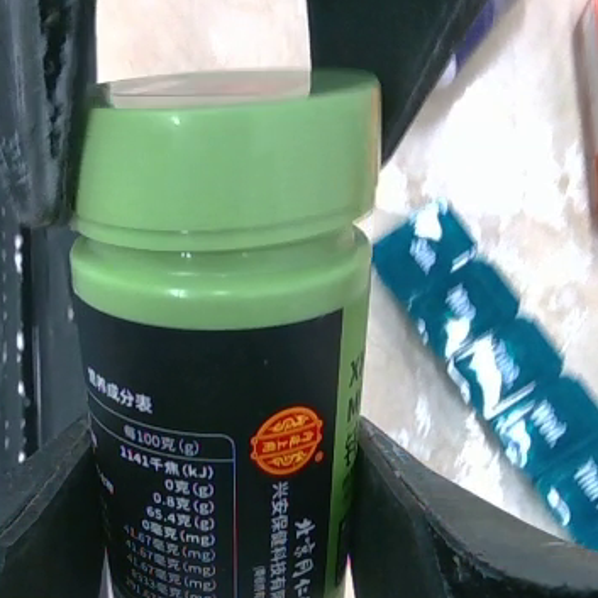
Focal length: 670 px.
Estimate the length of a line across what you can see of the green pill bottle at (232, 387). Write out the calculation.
True size ≈ 4.4 cm
Edge pixels: (87, 376), (359, 397)
Size in pixels = √((359 − 87)² + (397 − 376)²) = 273 px
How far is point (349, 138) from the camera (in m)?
0.09
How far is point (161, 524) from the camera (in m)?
0.11
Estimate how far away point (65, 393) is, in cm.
33.4
